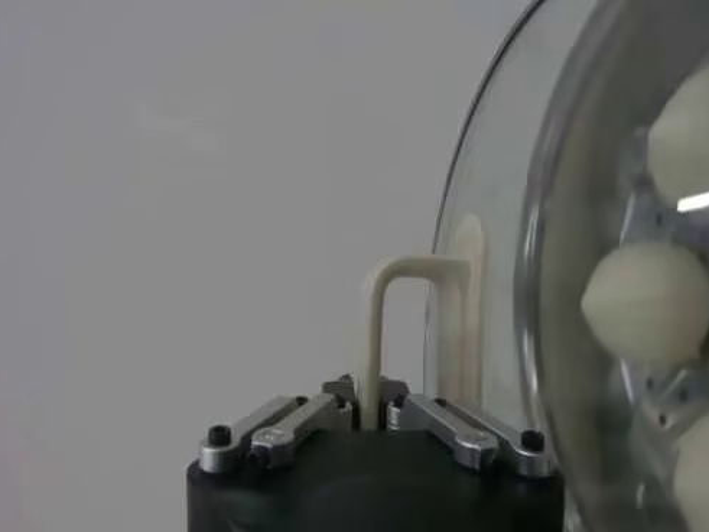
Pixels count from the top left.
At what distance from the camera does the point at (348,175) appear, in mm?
Around 530 mm.
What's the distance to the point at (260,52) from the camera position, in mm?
About 532 mm.
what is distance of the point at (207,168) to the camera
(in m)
The depth is 0.537 m.
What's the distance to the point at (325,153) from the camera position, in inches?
About 20.9 in from the camera.
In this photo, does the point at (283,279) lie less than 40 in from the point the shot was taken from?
Yes.
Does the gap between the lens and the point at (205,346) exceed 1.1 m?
No.
